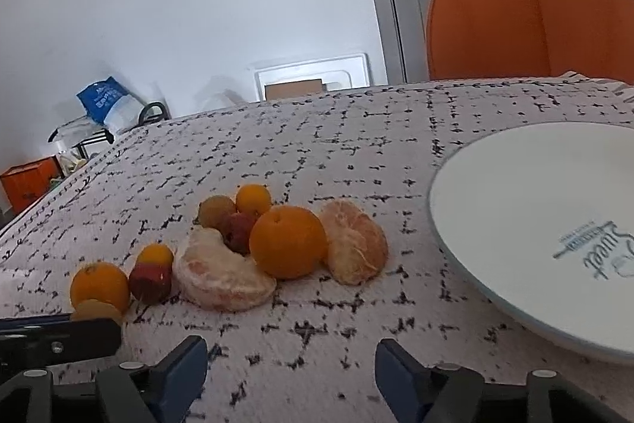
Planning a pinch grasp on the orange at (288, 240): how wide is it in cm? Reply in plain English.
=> Around 4.3 centimeters, I'd say.
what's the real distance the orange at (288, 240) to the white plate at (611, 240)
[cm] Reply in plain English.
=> Straight line: 18.3 centimeters.
